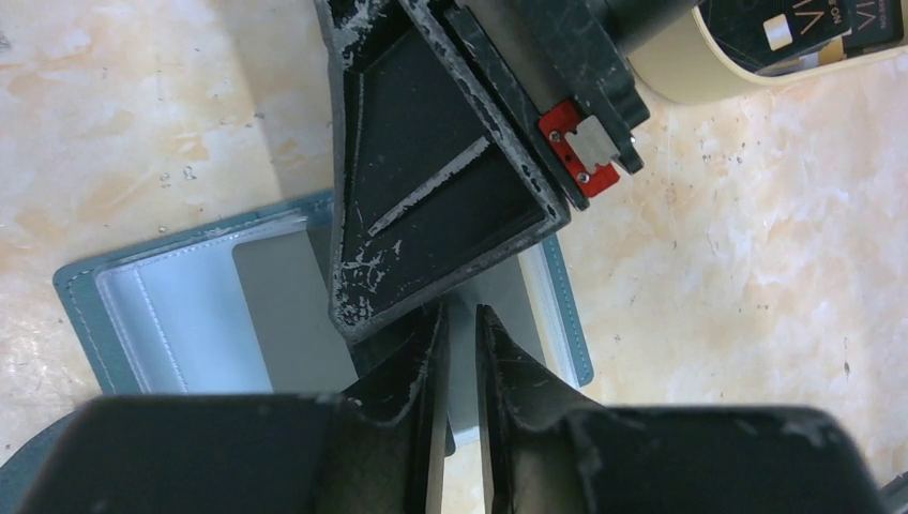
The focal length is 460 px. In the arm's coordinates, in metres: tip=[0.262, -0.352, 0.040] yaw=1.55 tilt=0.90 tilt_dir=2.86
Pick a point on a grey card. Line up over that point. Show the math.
Grey card: pixel (285, 312)
Spot straight below the gripper: (439, 307)
Offset right in the image ≈ -0.053 m
Offset up in the image ≈ 0.002 m
Image right, in the arm's axes = (cos(yaw), sin(yaw)) = (cos(1.55), sin(1.55)) = (0.021, 1.000)
Image up, in the arm's axes = (-sin(yaw), cos(yaw)) = (-1.000, 0.021)
Move = offset right × image right + offset up × image up = -0.053 × (0.021, 1.000) + 0.002 × (-1.000, 0.021) = (-0.003, -0.053) m
Target = tip + move = (0.262, -0.352) + (-0.003, -0.053) = (0.259, -0.405) m
Distance to move = √((-0.003)² + (-0.053)²) = 0.053 m
Lined up before the move (within 0.02 m)? 0.053 ≥ 0.02, so no
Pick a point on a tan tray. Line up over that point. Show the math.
Tan tray: pixel (697, 81)
Spot straight below the gripper: (439, 307)
Offset right in the image ≈ 0.093 m
Offset up in the image ≈ 0.087 m
Image right, in the arm's axes = (cos(yaw), sin(yaw)) = (cos(1.55), sin(1.55)) = (0.021, 1.000)
Image up, in the arm's axes = (-sin(yaw), cos(yaw)) = (-1.000, 0.021)
Move = offset right × image right + offset up × image up = 0.093 × (0.021, 1.000) + 0.087 × (-1.000, 0.021) = (-0.085, 0.095) m
Target = tip + move = (0.262, -0.352) + (-0.085, 0.095) = (0.177, -0.257) m
Distance to move = √((-0.085)² + 0.095²) = 0.127 m
Lined up before the move (within 0.02 m)? 0.127 ≥ 0.02, so no
